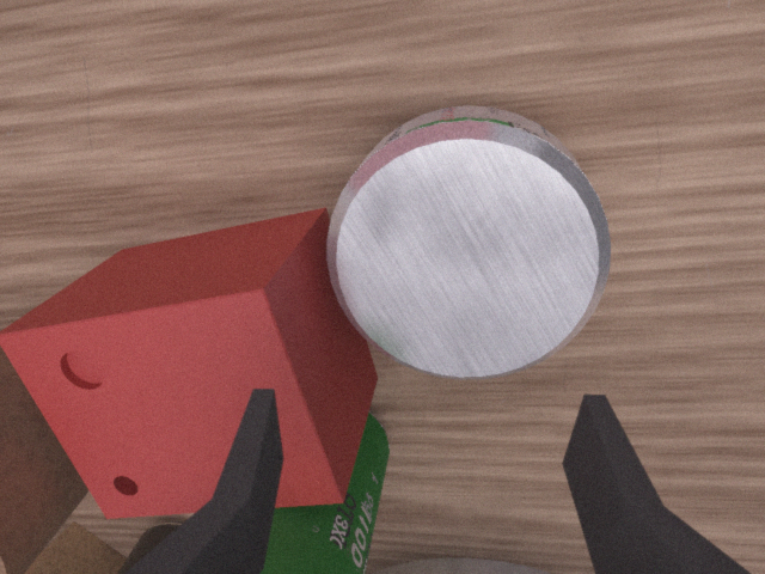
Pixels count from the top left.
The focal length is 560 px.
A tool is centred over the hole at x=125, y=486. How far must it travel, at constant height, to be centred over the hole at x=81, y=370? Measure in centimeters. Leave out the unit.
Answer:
4.6
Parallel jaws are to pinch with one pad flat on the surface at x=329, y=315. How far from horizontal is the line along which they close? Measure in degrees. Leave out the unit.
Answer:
0
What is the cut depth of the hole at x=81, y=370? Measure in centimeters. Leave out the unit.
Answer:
0.3
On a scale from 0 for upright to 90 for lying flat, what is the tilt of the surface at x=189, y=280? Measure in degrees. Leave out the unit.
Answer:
0
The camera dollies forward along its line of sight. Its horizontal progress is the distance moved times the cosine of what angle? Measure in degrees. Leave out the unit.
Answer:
62
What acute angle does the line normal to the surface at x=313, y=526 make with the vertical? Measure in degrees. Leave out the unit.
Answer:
90
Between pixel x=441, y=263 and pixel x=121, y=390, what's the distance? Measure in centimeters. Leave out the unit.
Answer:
10.2
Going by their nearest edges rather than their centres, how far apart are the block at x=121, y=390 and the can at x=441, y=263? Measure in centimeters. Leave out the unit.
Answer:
0.5
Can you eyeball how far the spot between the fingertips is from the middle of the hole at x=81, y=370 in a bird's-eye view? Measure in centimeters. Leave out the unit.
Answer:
10.5
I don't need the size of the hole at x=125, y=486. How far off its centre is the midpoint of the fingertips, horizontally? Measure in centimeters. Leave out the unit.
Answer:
11.7
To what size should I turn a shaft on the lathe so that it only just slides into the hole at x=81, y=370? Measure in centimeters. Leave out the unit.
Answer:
1.4
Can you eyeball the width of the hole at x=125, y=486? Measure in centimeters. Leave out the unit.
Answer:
0.9
